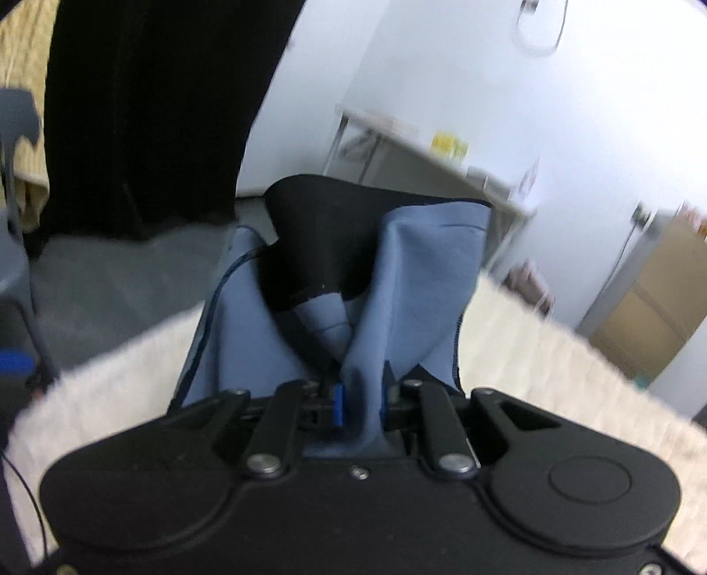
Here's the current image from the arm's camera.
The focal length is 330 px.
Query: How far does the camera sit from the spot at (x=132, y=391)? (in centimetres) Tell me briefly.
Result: That's 29.6 cm.
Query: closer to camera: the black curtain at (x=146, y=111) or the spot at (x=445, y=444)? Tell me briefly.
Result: That would be the spot at (x=445, y=444).
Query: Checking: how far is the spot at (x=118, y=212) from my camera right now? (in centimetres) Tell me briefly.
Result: The spot at (x=118, y=212) sits about 108.2 cm away.
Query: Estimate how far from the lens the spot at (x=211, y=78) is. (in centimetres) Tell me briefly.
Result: Looks like 103.5 cm.
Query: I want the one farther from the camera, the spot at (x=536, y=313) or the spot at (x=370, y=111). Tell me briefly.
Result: It would be the spot at (x=370, y=111).
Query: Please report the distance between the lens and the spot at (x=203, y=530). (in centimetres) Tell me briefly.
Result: I'd say 3.7 cm.
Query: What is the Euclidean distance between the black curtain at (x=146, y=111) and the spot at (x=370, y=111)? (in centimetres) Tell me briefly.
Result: I'd say 124.5 cm.
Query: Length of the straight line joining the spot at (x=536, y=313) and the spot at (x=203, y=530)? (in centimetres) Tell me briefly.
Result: It's about 103.0 cm.
